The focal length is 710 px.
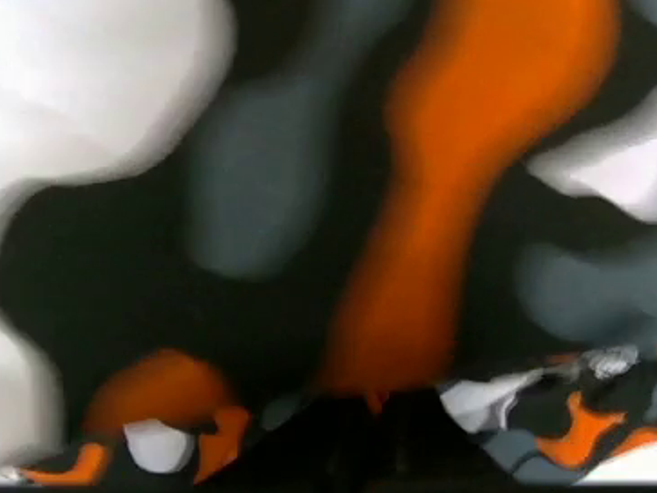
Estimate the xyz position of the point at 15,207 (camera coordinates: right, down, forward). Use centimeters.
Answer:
(-4.7, -0.6, 11.3)

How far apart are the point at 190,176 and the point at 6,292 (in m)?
0.035

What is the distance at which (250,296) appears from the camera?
117 millimetres

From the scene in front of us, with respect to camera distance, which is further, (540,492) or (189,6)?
(189,6)

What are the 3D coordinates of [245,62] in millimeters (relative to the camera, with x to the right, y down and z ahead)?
(-12, -26, 106)

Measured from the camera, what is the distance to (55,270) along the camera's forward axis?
116 millimetres

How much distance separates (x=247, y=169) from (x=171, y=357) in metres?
0.035

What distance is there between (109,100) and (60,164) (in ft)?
0.040

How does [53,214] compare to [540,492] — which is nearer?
[540,492]

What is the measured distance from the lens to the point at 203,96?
108mm

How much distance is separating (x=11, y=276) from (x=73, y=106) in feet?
0.095

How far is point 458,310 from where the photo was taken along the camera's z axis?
0.119m

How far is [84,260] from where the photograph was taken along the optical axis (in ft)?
0.377

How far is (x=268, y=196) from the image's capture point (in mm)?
112

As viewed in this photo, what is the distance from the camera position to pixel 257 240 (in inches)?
4.48

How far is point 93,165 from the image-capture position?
0.362 ft

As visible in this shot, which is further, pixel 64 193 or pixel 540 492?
pixel 64 193

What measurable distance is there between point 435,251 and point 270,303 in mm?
28

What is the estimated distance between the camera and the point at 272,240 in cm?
11.4

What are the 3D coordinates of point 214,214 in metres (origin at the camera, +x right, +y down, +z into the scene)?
(-0.017, -0.005, 0.112)

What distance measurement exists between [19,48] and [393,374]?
76 mm
